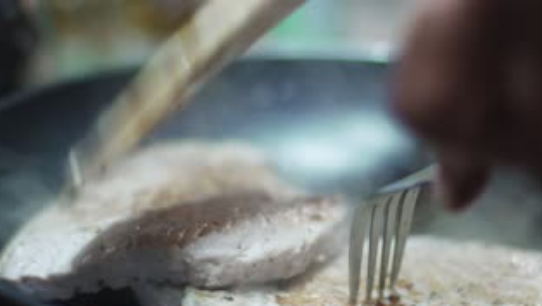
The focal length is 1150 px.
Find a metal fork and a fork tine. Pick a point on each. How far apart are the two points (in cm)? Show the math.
Metal fork: at (384, 234), depth ≈ 35.3 cm
Fork tine: at (387, 239), depth ≈ 35.2 cm
Difference across the image ≈ 0.2 cm
Depth difference = 35.3 − 35.2 = 0.1 cm
Distance = √(difference across the image² + depth difference²) = √(0.2² + 0.1²) = 0.2 cm
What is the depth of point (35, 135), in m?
0.44
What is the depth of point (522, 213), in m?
0.42
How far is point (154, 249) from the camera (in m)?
0.35
